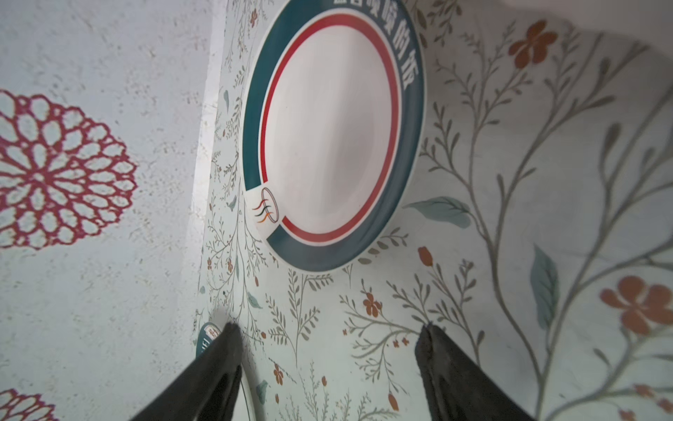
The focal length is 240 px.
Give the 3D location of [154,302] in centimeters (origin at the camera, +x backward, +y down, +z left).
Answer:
(-40.6, 15.5, 31.0)

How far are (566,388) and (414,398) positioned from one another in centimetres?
6.9

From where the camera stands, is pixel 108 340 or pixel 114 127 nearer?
pixel 114 127

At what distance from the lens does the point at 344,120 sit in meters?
0.164

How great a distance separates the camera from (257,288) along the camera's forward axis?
0.253m

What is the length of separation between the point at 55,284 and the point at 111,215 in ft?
0.343

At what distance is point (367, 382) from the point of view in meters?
0.152

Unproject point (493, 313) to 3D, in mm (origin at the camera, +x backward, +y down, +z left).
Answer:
(-103, 44, -70)

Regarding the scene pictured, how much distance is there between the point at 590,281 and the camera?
83 mm

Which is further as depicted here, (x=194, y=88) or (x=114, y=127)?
(x=194, y=88)

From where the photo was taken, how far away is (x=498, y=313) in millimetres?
101

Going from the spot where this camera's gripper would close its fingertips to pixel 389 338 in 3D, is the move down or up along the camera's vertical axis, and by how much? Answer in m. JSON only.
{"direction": "down", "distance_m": 0.022}

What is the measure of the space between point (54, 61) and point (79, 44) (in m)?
0.029

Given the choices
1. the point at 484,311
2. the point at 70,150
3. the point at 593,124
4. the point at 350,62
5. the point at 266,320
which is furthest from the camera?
the point at 70,150

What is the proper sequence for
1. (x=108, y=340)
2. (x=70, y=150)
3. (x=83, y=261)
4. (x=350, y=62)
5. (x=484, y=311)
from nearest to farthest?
1. (x=484, y=311)
2. (x=350, y=62)
3. (x=70, y=150)
4. (x=83, y=261)
5. (x=108, y=340)

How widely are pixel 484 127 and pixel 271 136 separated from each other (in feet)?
0.556

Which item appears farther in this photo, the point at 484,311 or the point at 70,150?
the point at 70,150

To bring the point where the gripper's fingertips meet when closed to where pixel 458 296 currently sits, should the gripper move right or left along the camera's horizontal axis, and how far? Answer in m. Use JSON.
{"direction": "right", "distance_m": 0.059}

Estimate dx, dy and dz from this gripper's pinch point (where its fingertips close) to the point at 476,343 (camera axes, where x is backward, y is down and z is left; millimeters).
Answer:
(-12, 8, -65)

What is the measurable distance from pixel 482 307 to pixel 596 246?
45mm

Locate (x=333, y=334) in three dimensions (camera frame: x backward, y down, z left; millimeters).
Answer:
(-172, 88, 0)

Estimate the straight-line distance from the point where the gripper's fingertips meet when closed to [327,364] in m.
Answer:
0.102

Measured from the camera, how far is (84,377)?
37.4 cm

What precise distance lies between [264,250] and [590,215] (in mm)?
228

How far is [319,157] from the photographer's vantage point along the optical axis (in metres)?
0.181

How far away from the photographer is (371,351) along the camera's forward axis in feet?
0.488

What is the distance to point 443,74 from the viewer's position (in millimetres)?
116
